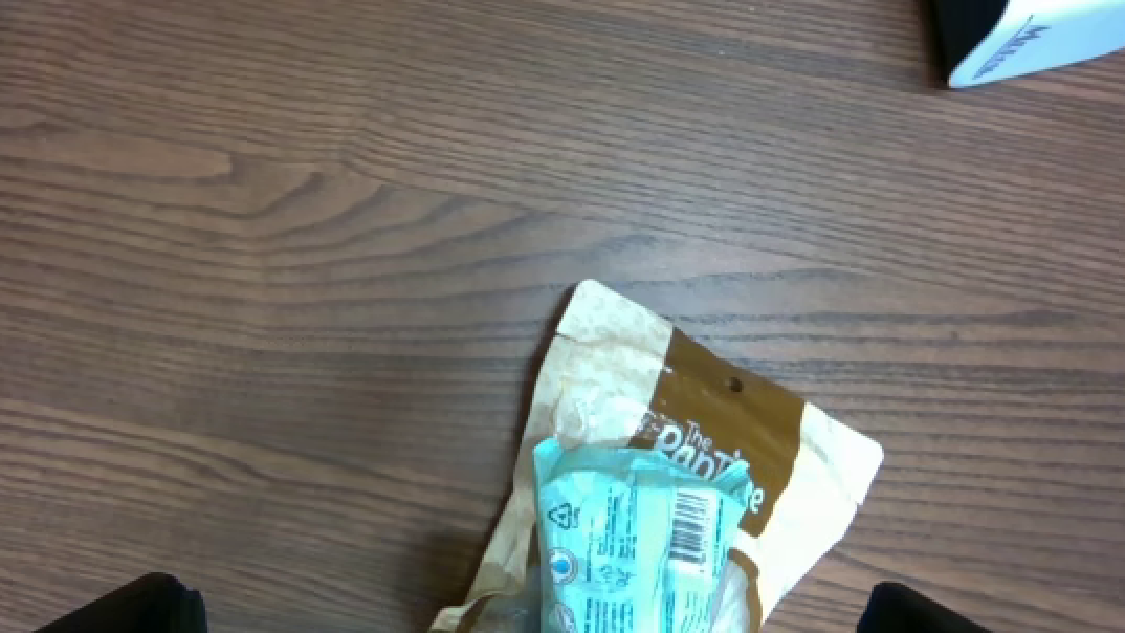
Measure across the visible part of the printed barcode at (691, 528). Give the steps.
Actual size ≈ 2.5 cm
Opposite edges: (687, 563), (697, 492)
Size in the image = √((697 − 687)² + (563 − 492)²) = 72 px
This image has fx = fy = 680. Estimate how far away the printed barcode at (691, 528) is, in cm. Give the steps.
Distance from the camera = focal length × actual size ÷ size in the image = 680 × 2.5 ÷ 72 = 23.6 cm
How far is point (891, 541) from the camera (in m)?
0.298
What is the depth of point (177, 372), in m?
0.297
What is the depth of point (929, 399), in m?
0.297
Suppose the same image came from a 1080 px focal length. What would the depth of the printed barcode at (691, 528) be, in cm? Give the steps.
Distance from the camera = focal length × actual size ÷ size in the image = 1080 × 2.5 ÷ 72 = 37.5 cm
